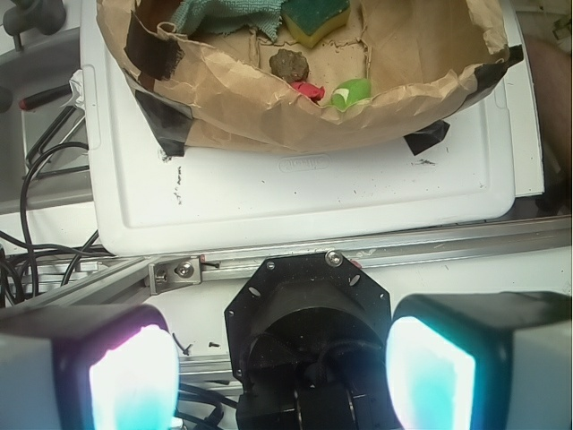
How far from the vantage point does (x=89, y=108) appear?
285 millimetres

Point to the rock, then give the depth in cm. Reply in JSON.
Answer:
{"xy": [288, 65], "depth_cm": 25.1}

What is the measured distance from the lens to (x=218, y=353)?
0.270 metres

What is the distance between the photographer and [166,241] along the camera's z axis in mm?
278

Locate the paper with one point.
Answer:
(309, 88)

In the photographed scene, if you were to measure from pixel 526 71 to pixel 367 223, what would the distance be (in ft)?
0.726

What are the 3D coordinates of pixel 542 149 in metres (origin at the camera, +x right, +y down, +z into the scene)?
(0.254, -0.066, 0.254)

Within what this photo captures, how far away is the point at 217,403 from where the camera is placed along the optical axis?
26.3cm

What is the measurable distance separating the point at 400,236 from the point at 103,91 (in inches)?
12.52

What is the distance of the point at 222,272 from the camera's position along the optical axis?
27.4cm

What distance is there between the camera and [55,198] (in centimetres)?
29.4

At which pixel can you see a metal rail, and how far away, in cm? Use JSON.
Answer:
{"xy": [242, 267], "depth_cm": 27.2}

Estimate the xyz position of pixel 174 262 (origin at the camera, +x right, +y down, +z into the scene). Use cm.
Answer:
(-9.1, 4.1, 27.1)

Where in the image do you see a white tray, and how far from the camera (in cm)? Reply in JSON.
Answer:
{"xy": [313, 192], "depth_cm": 27.0}

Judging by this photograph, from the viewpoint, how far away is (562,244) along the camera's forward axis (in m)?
0.248

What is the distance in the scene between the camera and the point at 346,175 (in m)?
0.268

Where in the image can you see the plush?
(349, 92)

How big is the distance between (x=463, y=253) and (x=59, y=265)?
0.390m

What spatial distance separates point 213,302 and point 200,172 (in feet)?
0.402
